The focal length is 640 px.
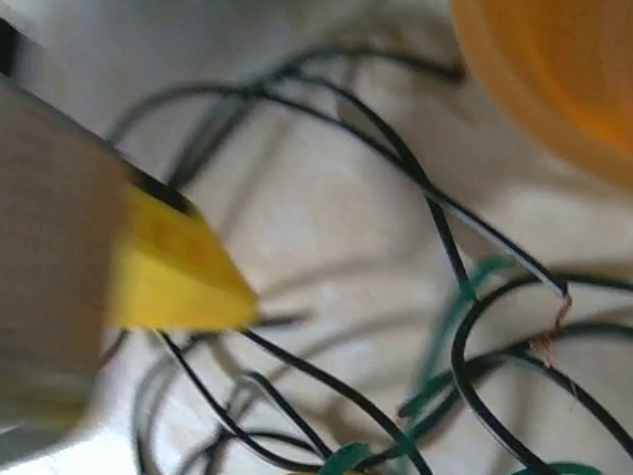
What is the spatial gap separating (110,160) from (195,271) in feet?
0.293

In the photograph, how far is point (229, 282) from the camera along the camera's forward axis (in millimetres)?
178

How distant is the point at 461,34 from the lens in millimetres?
120

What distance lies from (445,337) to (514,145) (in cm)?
5.8

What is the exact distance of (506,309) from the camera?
17.6 centimetres

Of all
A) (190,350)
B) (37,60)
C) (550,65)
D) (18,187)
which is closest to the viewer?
(18,187)

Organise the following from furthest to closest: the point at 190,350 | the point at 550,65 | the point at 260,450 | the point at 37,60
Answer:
1. the point at 37,60
2. the point at 190,350
3. the point at 260,450
4. the point at 550,65

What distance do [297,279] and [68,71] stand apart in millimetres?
150

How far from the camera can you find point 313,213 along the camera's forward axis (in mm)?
210

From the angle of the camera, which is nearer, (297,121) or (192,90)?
(297,121)

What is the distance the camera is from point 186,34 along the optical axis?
0.245 m

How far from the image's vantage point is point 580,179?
0.169m

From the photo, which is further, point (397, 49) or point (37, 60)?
point (37, 60)

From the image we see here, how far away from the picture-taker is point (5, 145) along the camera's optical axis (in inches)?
2.75

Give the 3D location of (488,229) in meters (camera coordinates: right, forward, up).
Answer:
(0.048, 0.178, 0.002)

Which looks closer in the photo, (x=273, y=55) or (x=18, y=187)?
(x=18, y=187)

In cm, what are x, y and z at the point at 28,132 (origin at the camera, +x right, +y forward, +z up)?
(-3.3, 7.3, 1.2)

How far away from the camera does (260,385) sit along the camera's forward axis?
0.698 feet

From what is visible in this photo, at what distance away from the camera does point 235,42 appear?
23.2 centimetres

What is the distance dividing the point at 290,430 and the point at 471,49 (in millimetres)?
138

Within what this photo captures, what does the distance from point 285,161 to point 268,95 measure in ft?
0.079

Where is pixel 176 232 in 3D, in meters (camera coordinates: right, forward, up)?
(-0.037, 0.169, 0.001)

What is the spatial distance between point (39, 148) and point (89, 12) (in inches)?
9.02
